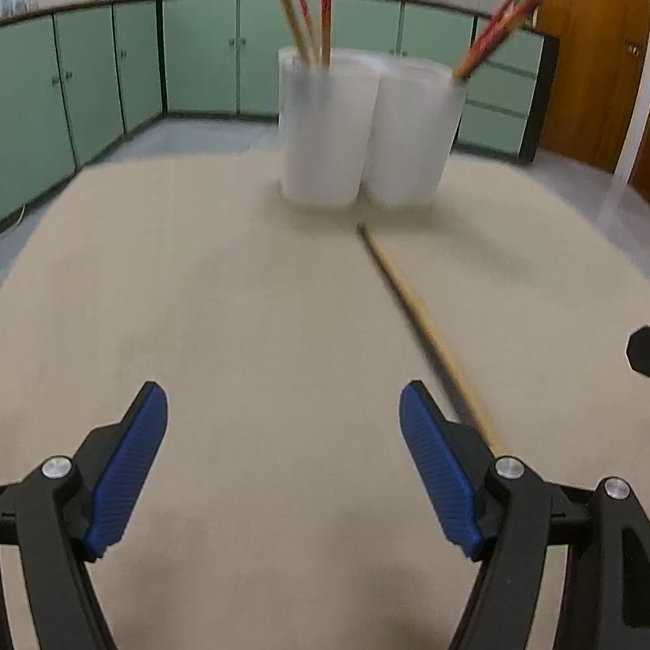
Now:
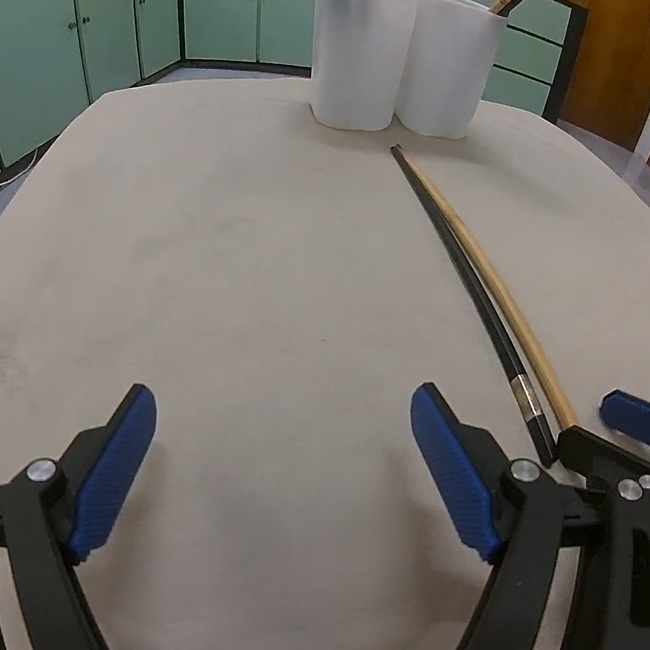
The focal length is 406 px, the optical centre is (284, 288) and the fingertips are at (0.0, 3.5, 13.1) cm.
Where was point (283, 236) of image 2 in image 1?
[254, 334]
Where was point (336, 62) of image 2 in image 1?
[301, 145]
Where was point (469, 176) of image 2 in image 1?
[435, 250]
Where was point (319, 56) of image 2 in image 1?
[285, 136]
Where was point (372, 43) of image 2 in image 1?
[335, 125]
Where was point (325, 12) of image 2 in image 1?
[288, 99]
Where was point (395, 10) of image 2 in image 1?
[355, 94]
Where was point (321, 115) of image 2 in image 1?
[289, 192]
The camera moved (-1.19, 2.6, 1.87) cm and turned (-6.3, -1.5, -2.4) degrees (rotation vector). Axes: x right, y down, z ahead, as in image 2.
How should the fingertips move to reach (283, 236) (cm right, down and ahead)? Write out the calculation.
Same point in image 1: (254, 334)
Lens distortion: small
Without the rotation = (254, 334) rotated by (6.3, 1.5, 2.4) degrees = (264, 288)
Shift in y = 288 − 236 = 52 px
Pixels from centre = 288 − 288 = 0 px
Depth = (focal length × move down − pixels from centre × move ahead) / shift = (406 × 2.6 − 0 × 1.87) / 52 = (1055.6 − 0) / 52 = 1055.6 / 52 = 20.3 cm
Right of the camera = (x − centre x) × depth / focal length = (283 − 284) × 20.3 / 406 = -0.1 cm
Down from the camera = (y − centre y) × depth / focal length = (236 − 288) × 20.3 / 406 = -2.6 cm
From the fingertips = (right, down, depth) − fingertips = (-0.1, -2.6, 20.3) − (0.0, 3.5, 13.1) = (-0.1, -6.1, 7.2) cm
Would closing now pinch that exact spot? no
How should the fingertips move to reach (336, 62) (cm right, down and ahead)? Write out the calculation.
Same point in image 1: (301, 145)
Lens distortion: too large to triangulate
Depth ≈ 25.6 cm
Right of the camera ≈ 3.7 cm
Down from the camera ≈ -16.2 cm
From the fingertips = (right, down, depth) − fingertips = (3.7, -16.2, 25.6) − (0.0, 3.5, 13.1) = (3.7, -19.7, 12.5) cm
Would closing now pinch that exact spot? no
